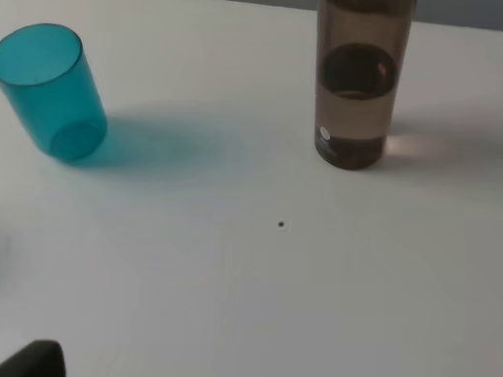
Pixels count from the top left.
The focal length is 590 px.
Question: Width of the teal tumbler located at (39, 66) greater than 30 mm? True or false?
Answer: True.

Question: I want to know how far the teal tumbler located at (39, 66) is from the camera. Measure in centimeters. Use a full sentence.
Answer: Measured from the camera, the teal tumbler located at (39, 66) is 48.7 cm away.

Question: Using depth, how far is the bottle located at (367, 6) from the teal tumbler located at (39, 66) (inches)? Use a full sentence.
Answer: Measured in 3D, the distance from the bottle located at (367, 6) to the teal tumbler located at (39, 66) is 10.9 in.

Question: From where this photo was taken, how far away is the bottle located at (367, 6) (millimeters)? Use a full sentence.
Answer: The distance between the lens and the bottle located at (367, 6) is 361 mm.

